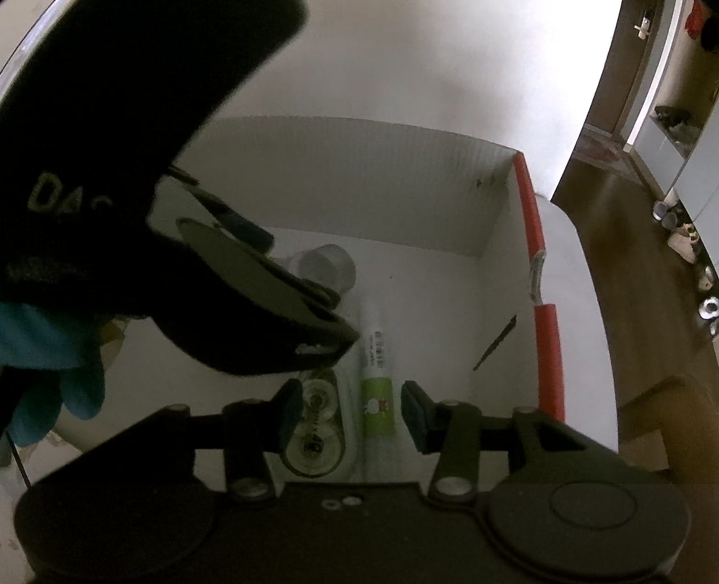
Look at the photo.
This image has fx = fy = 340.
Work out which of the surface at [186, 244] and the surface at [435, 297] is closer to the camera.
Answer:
the surface at [186, 244]
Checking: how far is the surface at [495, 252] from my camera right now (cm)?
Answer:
approximately 22.4 centimeters
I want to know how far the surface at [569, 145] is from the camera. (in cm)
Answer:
approximately 87.5 centimeters
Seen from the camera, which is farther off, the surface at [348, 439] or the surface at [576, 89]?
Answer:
the surface at [576, 89]
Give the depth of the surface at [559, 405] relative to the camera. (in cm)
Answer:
approximately 10.6 centimeters
